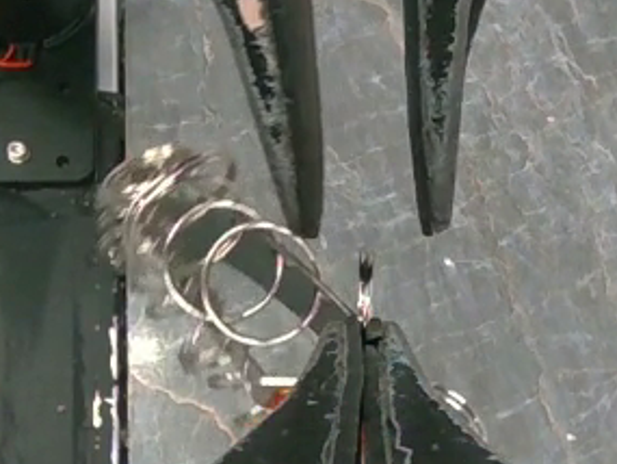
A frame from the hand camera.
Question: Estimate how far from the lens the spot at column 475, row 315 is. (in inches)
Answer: 18.4 inches

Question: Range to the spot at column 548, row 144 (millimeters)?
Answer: 507 millimeters

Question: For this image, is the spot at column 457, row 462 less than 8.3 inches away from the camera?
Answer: yes

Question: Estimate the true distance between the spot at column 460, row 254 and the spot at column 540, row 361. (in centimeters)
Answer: 6.7 centimeters

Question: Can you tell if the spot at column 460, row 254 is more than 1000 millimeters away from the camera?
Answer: no

